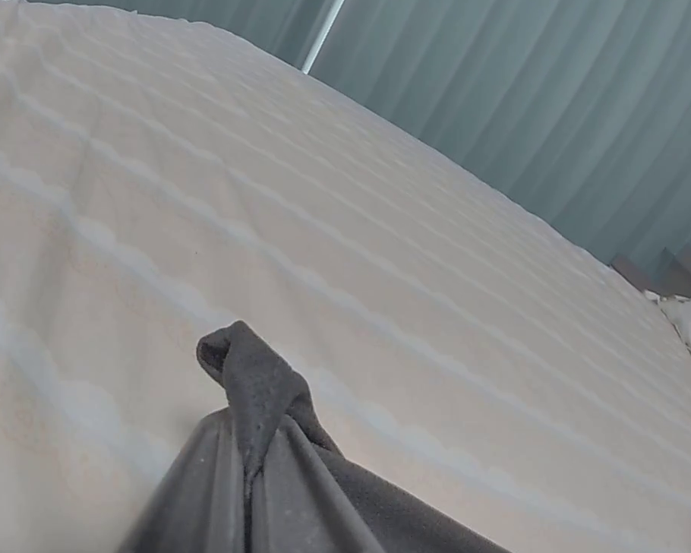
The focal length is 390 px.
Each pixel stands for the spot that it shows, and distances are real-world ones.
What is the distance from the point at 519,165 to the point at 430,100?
0.40m

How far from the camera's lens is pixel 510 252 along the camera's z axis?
1.988 feet

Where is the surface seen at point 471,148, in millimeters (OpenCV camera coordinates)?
(458, -433, 1350)

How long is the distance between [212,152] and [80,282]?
199 millimetres

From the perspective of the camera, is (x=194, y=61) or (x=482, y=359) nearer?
(x=482, y=359)

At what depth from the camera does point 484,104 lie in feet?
4.16

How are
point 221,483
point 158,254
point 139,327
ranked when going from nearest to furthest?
point 221,483 → point 139,327 → point 158,254

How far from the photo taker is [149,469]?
0.377 ft

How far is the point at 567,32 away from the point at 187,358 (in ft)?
4.92

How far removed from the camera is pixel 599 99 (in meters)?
1.21

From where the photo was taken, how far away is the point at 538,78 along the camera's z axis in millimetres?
1202

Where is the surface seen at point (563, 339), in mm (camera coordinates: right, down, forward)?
(252, 76, 447)

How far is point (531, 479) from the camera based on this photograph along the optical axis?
22.8 centimetres

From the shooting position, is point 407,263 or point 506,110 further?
point 506,110

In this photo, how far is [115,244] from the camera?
0.17 m

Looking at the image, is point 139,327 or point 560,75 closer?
point 139,327

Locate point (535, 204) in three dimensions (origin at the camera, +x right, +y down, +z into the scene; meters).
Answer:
(0.714, -0.244, 1.431)

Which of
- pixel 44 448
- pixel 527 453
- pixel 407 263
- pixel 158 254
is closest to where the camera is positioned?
pixel 44 448

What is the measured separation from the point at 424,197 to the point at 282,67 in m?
0.56

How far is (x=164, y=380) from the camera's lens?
5.59 inches

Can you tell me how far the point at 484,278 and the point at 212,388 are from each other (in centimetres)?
35.6

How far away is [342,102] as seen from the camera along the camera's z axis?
88.1 cm

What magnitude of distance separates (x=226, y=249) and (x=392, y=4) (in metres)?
1.26
